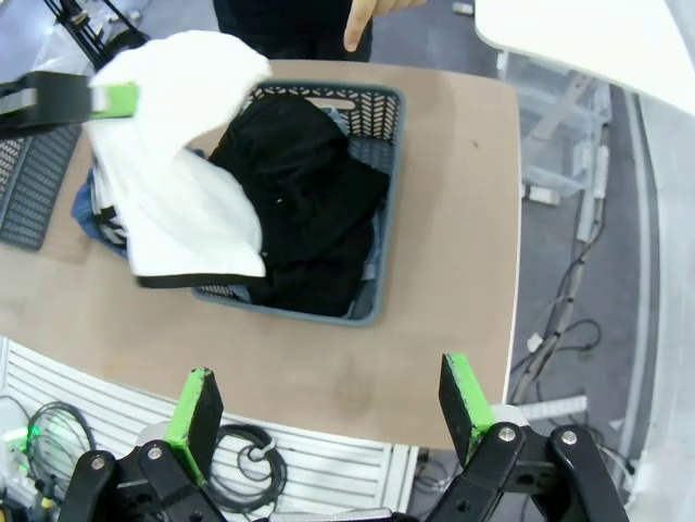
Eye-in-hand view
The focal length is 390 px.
### The spot at (x=490, y=309): less than 200 millimetres from camera? (Y/N)
N

### Judging by depth only, is the spot at (x=575, y=231) nearer to the viewer than the spot at (x=517, y=24)? (Y/N)
N

### Depth to the spot at (x=223, y=340), please. Measure in mm.
547 millimetres

### Say the depth of the spot at (x=355, y=90). Measure in mm.
480 millimetres

### Estimate how far from the lens the spot at (x=50, y=381) is. Measure in mm.
701 millimetres

